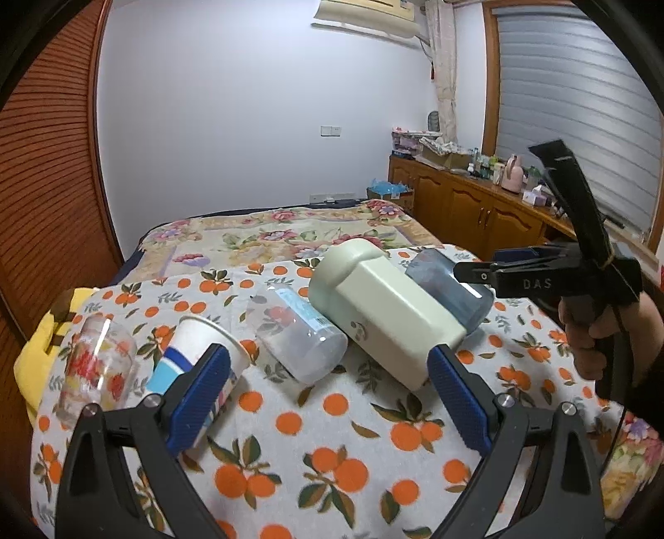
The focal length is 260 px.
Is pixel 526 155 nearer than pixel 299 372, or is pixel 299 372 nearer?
pixel 299 372

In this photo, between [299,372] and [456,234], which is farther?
[456,234]

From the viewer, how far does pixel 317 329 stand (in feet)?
0.626

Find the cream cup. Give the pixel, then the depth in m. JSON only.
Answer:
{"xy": [385, 307], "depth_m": 0.195}

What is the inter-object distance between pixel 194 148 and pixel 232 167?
1.196 ft

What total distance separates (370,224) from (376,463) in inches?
45.97

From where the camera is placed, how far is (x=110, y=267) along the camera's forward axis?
2.704 ft

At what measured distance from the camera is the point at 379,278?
8.20 inches

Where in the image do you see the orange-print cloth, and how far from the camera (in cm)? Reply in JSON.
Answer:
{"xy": [332, 422], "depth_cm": 17.7}

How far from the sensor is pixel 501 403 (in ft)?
0.208

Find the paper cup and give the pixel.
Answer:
(199, 356)

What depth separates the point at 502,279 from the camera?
0.473 ft

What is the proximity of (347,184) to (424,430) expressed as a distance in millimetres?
2247

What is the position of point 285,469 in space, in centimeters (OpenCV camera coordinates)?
(-3.2, 13.7, 14.0)

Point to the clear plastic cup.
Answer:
(299,331)

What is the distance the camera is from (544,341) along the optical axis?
24.5 centimetres

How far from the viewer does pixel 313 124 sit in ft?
5.963

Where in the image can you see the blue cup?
(452,285)

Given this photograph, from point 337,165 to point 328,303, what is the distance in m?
2.096

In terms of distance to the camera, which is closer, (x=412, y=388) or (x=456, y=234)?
(x=412, y=388)

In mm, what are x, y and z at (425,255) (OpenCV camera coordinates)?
(113, -24, 287)

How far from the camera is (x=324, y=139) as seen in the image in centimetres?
191.8
